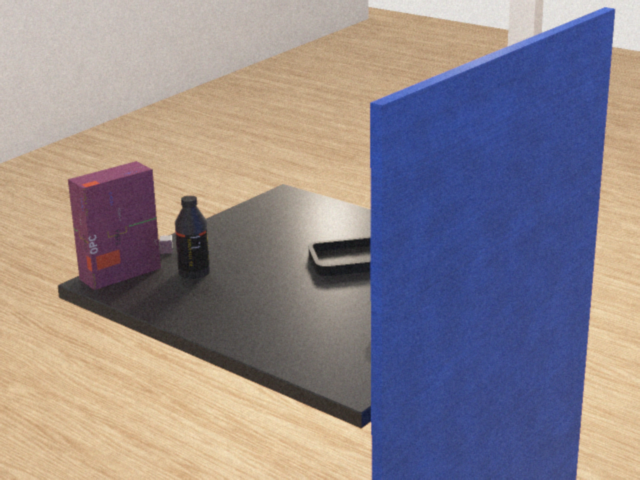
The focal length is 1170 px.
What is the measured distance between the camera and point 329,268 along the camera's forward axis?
86.29 inches

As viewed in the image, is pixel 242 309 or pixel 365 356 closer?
pixel 365 356

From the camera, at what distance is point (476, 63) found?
5.575ft

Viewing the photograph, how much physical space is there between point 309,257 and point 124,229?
0.360m

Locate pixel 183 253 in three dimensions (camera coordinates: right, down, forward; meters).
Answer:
(-0.254, 0.025, 2.181)

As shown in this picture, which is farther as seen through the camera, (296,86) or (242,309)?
(296,86)

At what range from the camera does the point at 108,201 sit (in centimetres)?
212.3

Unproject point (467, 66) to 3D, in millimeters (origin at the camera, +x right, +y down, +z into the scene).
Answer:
(212, -250, 1686)

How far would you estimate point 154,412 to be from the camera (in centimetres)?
324.4

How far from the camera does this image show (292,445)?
3084 mm

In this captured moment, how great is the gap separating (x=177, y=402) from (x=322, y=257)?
1.178 m

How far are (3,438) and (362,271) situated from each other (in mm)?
1400

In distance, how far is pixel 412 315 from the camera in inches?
67.76

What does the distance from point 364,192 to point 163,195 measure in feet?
2.649

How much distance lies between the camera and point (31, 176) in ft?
16.184

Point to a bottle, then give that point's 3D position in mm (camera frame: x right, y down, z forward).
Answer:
[191, 240], at (-238, 1, 2166)

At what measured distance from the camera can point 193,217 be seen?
2.158 m
